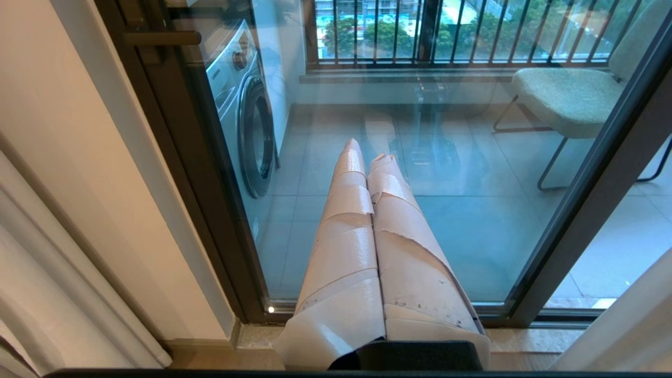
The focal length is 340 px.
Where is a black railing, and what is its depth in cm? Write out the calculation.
Pixel: (365, 33)
Endpoints: (306, 34), (623, 34)
Span in pixels = 623 - 306 = 317 px
Real span ~ 55.2 cm
Distance = focal length * real span / span in pixels = 340 * 55.2 / 317 = 59.2 cm
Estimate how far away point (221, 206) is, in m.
0.821
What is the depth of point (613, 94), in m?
0.655
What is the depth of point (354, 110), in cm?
71.3
